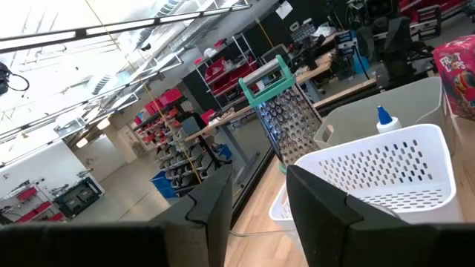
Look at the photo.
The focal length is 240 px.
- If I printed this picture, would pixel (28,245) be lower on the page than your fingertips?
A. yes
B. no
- A. yes
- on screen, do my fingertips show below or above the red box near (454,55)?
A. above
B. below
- B. below
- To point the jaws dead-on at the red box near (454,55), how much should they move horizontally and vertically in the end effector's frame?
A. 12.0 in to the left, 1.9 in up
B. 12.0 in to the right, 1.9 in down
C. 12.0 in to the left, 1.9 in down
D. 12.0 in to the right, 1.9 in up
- D. 12.0 in to the right, 1.9 in up
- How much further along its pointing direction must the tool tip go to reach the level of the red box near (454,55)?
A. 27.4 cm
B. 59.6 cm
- A. 27.4 cm
